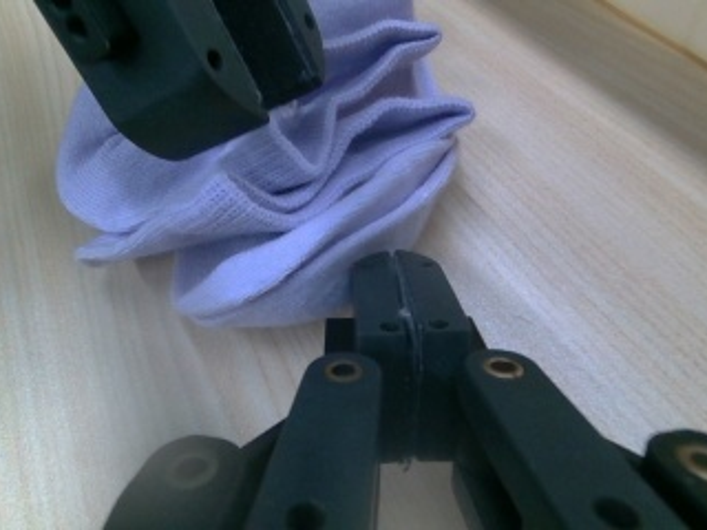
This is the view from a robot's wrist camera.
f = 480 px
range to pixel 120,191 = 10.7 cm
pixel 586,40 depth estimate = 14.3 cm
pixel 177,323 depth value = 12.5 cm
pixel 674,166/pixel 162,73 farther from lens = pixel 674,166
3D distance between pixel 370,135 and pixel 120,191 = 5.7 cm
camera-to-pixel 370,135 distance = 10.4 cm
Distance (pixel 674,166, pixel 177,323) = 13.1 cm
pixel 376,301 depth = 7.6 cm
